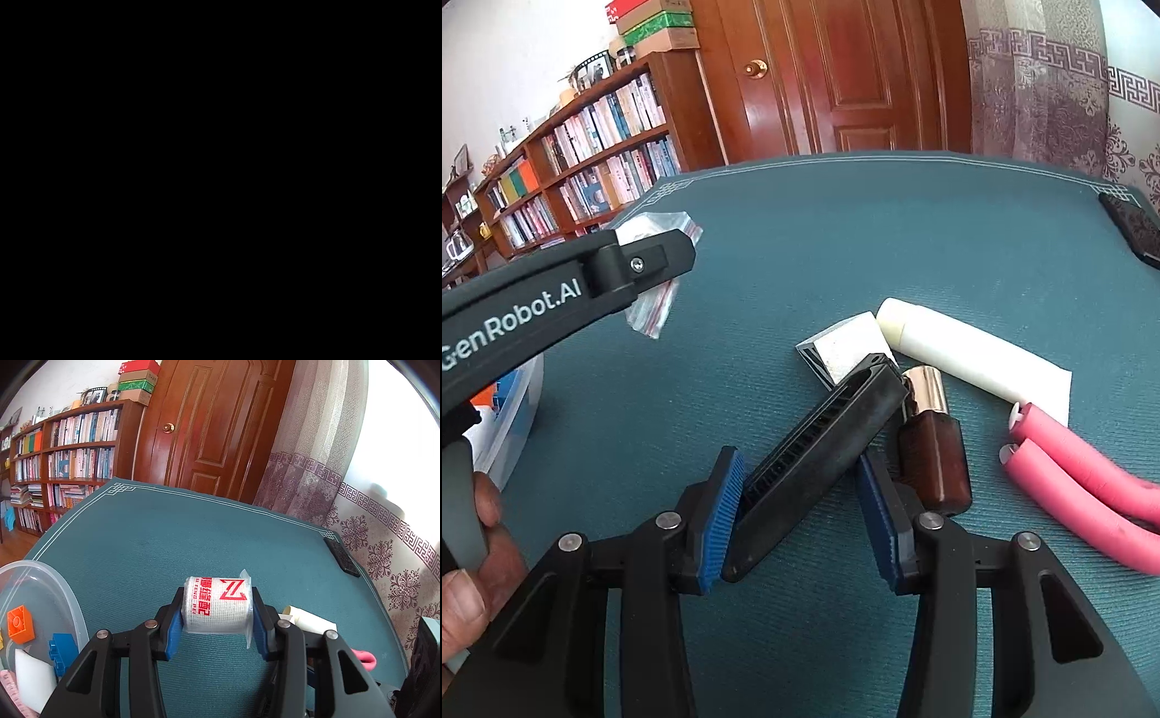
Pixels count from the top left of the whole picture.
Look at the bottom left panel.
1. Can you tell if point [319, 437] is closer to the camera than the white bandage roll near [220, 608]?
no
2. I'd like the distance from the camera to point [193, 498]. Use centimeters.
approx. 41 centimeters
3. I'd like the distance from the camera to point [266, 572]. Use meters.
approx. 0.26 meters
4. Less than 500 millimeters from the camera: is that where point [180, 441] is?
no
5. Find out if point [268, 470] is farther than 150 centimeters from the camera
no
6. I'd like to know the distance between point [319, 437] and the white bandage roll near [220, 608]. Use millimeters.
approx. 596 millimeters
